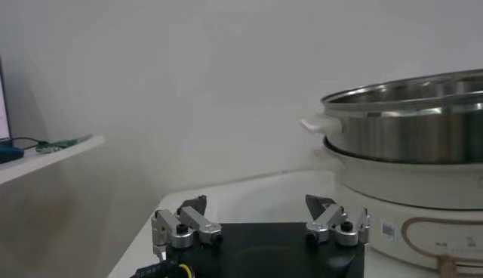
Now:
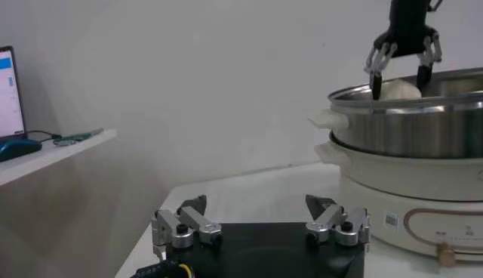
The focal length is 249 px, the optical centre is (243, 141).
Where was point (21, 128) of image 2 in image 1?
[6, 135]
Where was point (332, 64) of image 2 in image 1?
[326, 68]
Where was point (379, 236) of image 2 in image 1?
[376, 247]
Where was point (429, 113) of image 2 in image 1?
[426, 116]
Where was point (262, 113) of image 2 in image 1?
[255, 118]
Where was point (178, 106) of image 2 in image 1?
[170, 112]
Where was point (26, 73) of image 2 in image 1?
[12, 78]
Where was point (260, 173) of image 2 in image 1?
[254, 180]
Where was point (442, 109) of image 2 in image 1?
[439, 111]
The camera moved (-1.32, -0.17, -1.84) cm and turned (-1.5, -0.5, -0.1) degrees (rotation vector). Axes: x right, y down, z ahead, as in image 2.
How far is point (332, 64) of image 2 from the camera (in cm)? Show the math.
In image 1: (326, 68)
Lens distortion: small
With the camera's turn undone = (326, 68) rotated by (1.5, 0.5, 0.1) degrees = (329, 61)
Parallax in x = 329 - 332 = -3 px, too small to triangulate
Depth ≈ 66.9 cm
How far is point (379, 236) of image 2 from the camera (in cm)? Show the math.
In image 1: (376, 247)
Lens distortion: small
With the camera's turn undone = (376, 247) rotated by (1.5, 0.5, 0.1) degrees = (377, 240)
Parallax in y = 240 - 236 = 4 px, too small to triangulate
Depth ≈ 36.2 cm
